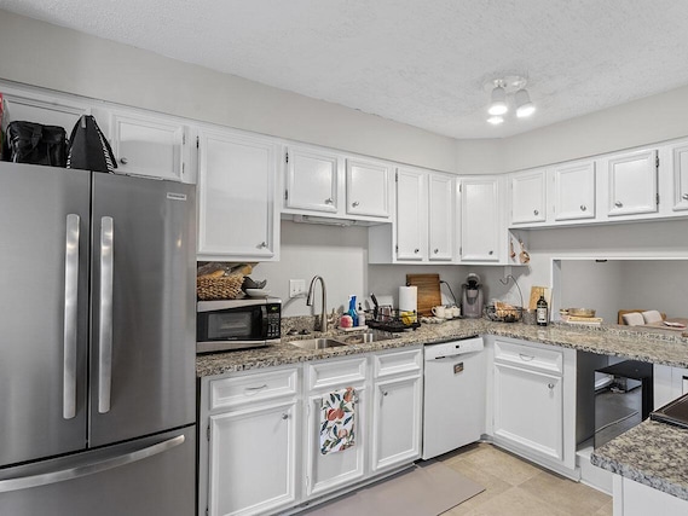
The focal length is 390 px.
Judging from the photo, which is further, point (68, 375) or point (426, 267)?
point (426, 267)

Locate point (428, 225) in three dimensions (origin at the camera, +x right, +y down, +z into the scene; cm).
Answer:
(71, -27, 330)

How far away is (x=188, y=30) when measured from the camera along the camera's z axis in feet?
6.39

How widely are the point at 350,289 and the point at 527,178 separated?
176 centimetres

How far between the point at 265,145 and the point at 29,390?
5.61ft

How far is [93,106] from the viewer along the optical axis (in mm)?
1981

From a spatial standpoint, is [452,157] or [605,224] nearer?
[605,224]

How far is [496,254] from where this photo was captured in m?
3.45

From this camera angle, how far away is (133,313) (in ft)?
5.15

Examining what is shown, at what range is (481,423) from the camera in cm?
304

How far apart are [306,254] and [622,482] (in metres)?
2.28

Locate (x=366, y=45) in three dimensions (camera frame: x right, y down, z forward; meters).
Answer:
(0.12, -1.12, 2.08)

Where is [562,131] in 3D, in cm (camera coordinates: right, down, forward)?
(172, -100, 312)

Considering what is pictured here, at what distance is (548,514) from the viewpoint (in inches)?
88.5

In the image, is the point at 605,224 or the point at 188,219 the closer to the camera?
the point at 188,219

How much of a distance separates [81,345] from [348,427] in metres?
1.48

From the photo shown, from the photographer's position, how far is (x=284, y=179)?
8.30 ft

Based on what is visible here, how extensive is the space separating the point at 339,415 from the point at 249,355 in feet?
2.08

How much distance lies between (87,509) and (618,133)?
368cm

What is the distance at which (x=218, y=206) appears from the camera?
88.9 inches

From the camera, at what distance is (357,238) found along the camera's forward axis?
3236 mm

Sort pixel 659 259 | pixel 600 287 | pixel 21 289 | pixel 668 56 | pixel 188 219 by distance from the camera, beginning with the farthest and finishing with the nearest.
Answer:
pixel 600 287, pixel 659 259, pixel 668 56, pixel 188 219, pixel 21 289

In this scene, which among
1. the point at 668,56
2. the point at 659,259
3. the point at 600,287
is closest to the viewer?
the point at 668,56
